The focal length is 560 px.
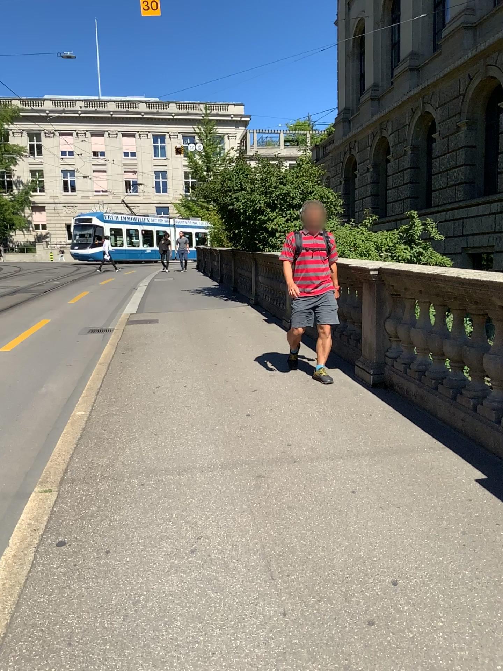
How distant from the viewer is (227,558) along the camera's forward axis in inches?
94.6

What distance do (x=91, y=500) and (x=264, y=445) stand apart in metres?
1.18

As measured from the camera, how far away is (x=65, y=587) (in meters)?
2.25

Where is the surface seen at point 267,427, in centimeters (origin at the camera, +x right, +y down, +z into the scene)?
(11, 67, 401)

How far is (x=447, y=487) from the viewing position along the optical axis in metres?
2.95

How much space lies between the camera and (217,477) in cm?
322

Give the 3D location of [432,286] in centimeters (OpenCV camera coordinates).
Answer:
(128, -34, 398)

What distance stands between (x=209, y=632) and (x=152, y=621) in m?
0.22

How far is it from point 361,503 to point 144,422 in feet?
6.09

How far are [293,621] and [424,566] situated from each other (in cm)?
63

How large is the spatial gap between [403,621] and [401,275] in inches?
110

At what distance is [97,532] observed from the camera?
8.68ft

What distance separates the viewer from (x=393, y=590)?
2.15 m

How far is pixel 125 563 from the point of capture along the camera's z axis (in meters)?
2.38

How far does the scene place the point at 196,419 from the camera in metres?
4.18

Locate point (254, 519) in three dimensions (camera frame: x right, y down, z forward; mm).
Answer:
(8, 906, 2730)

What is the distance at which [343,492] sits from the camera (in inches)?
116
